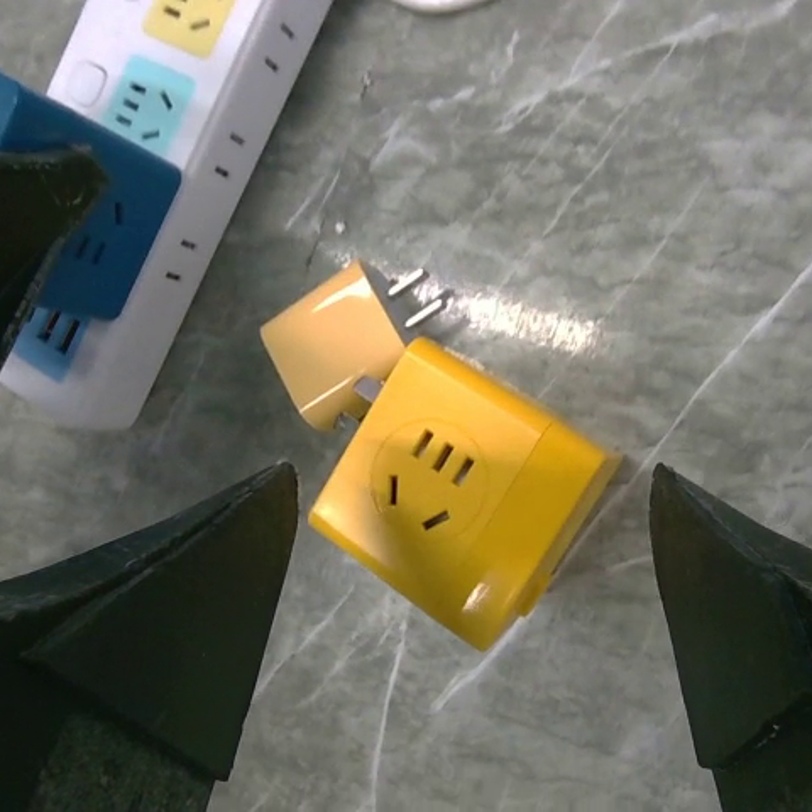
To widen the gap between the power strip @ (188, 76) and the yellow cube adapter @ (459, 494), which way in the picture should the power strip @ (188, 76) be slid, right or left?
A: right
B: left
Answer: B
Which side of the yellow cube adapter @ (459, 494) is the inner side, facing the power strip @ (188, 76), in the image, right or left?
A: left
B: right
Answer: A
